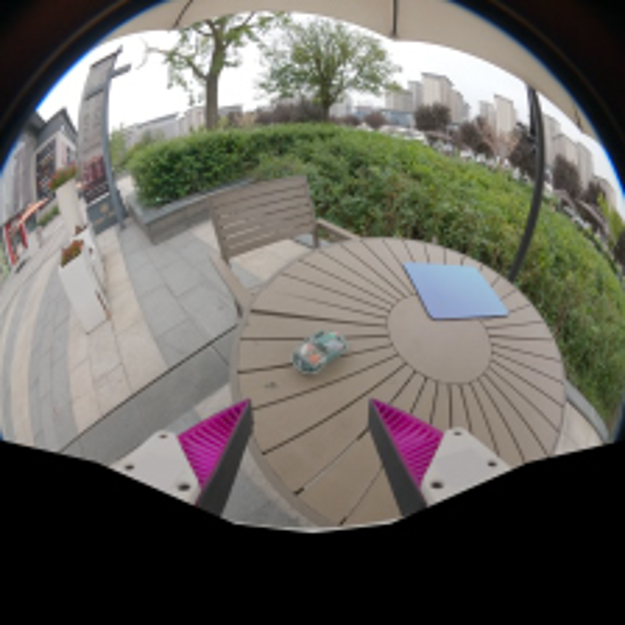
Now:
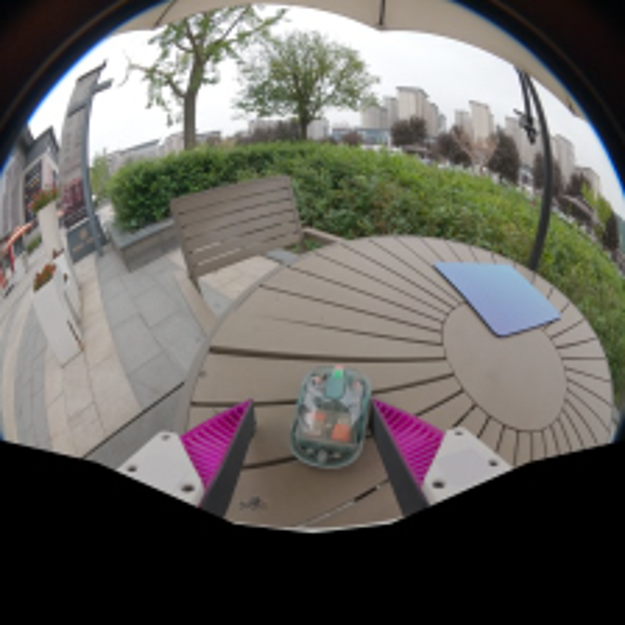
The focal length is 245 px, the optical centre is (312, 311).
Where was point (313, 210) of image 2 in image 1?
[330, 195]
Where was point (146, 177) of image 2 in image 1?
[171, 157]
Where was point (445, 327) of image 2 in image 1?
[393, 309]
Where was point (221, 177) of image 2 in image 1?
[244, 157]
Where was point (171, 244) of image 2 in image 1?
[194, 219]
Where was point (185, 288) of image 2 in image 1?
[221, 267]
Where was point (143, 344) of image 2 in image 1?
[170, 311]
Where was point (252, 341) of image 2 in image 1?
[275, 308]
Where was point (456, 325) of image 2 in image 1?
[402, 308]
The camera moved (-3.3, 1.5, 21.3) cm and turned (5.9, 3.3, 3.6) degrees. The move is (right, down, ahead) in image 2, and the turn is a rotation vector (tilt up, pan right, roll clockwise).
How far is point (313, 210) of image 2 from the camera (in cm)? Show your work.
Match in image 1: (330, 195)
Lens distortion: too large to triangulate
Depth ≈ 219.2 cm
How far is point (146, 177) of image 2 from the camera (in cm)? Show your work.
Match in image 1: (171, 157)
Lens distortion: too large to triangulate
Depth ≈ 200.7 cm
